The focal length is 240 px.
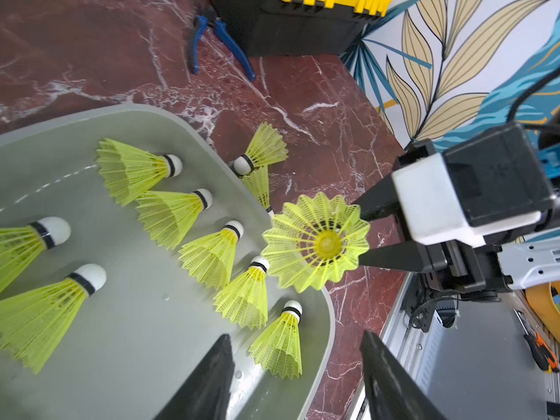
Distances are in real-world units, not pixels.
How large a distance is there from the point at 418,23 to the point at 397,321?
0.622 meters

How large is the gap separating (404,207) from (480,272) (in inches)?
3.67

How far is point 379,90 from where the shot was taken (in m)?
0.653

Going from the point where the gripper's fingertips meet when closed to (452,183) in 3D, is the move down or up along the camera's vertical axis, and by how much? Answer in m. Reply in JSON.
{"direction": "up", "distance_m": 0.060}

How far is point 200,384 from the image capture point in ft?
0.230

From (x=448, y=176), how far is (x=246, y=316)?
271 millimetres

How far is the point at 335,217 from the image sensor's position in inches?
6.35

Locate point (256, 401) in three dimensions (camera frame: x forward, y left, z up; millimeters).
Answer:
(277, 26, -209)

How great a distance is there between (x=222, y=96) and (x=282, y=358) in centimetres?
38.1

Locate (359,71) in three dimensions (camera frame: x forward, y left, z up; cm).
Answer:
(66.4, -23.3, 37.6)

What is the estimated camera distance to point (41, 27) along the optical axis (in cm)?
31.1

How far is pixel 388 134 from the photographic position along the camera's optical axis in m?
0.620

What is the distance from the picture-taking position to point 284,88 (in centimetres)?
48.3

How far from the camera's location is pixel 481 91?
0.509 metres

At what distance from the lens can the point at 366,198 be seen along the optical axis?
6.89 inches

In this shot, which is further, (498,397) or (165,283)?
(498,397)

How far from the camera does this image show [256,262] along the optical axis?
12.21 inches

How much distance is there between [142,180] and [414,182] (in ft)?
0.864

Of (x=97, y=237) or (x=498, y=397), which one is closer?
(x=97, y=237)

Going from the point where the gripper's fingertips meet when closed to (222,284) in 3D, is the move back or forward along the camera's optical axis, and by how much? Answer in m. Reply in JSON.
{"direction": "forward", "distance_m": 0.187}

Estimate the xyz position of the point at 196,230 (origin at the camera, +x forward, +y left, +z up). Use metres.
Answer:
(0.312, 0.106, -0.025)

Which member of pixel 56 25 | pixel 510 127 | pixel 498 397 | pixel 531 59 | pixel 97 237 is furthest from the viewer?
pixel 498 397

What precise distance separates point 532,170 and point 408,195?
39 millimetres

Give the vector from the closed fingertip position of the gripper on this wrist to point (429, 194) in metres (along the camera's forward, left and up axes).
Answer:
(-0.002, -0.055, 0.056)

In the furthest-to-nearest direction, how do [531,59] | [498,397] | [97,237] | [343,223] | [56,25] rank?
1. [498,397]
2. [531,59]
3. [56,25]
4. [97,237]
5. [343,223]

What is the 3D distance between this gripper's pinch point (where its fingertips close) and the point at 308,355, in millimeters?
225

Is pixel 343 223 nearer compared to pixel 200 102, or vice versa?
pixel 343 223
